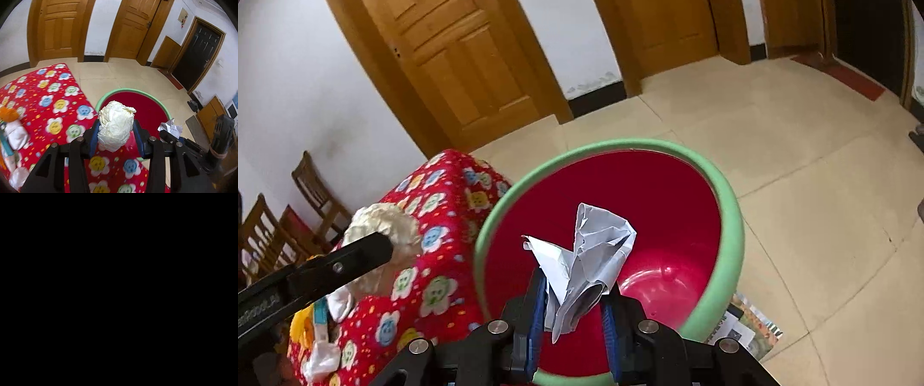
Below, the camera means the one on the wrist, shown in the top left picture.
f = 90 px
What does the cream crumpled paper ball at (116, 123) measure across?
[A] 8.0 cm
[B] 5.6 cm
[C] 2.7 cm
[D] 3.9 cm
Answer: [D] 3.9 cm
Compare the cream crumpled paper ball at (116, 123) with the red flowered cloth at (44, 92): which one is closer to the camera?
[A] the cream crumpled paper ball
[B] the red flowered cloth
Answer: [A] the cream crumpled paper ball
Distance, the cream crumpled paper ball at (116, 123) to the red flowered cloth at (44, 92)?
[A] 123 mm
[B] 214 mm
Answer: [B] 214 mm
